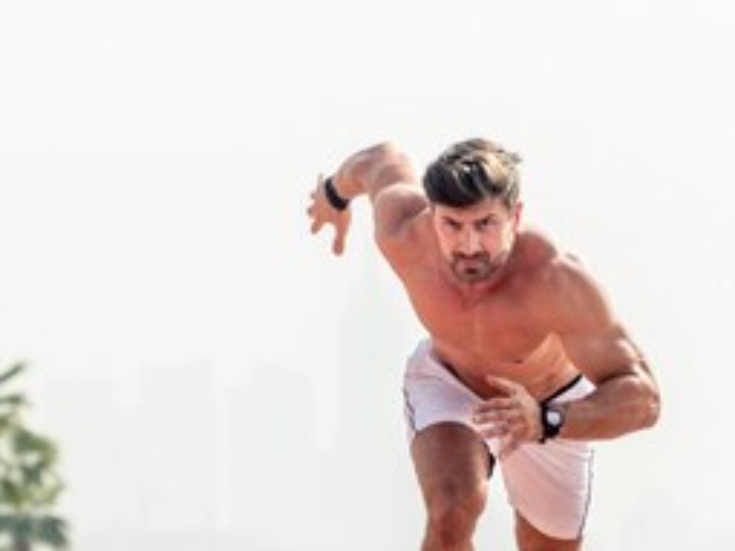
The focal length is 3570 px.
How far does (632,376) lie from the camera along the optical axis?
10401 millimetres

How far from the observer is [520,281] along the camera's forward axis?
10777mm

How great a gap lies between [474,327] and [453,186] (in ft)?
2.23

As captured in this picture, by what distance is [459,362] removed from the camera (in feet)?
37.6

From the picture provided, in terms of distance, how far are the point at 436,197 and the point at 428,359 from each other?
1.29m

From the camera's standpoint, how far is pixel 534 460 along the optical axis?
36.8 feet

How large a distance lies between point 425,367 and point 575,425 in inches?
67.5

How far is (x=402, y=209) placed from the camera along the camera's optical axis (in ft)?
37.9

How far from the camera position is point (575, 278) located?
10.7 meters

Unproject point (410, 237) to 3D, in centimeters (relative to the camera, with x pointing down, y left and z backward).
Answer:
(-12, -14, -1128)

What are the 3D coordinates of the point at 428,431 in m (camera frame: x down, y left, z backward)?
(0.51, -0.20, -11.67)

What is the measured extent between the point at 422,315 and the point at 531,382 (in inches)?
16.3

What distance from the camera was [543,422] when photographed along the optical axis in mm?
9976

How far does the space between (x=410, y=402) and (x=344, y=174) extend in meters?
1.02

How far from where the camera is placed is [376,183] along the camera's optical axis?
12098 millimetres

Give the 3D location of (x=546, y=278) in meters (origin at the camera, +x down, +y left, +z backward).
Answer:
(0.01, -0.53, -10.68)

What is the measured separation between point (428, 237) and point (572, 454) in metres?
0.82

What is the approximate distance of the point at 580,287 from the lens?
10645 mm
